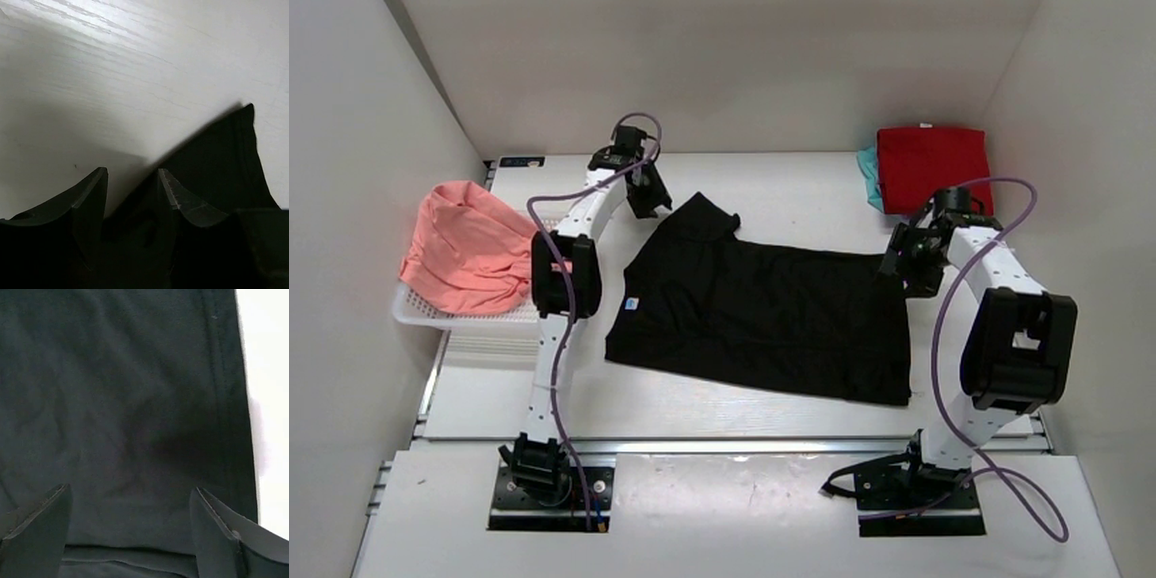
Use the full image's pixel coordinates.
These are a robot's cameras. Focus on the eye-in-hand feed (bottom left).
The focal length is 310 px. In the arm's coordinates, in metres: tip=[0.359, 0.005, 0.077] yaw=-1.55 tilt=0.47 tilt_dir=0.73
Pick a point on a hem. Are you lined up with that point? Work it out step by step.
Hem: pixel (226, 408)
Spot straight below the gripper: (165, 437)
Offset right in the image ≈ 0.036 m
Offset up in the image ≈ 0.025 m
Image right, in the arm's axes = (cos(yaw), sin(yaw)) = (cos(-1.55), sin(-1.55)) = (0.021, -1.000)
Image up, in the arm's axes = (-sin(yaw), cos(yaw)) = (1.000, 0.021)
Move = offset right · image right + offset up · image up = 0.036 · (0.021, -1.000) + 0.025 · (1.000, 0.021) = (0.026, -0.035) m
New position = tip + move = (0.359, 0.005) + (0.026, -0.035) = (0.385, -0.030) m
Distance to move = √(0.026² + (-0.035)²) = 0.044 m
Lined up (within 0.02 m)? 0.044 ≥ 0.02, so no
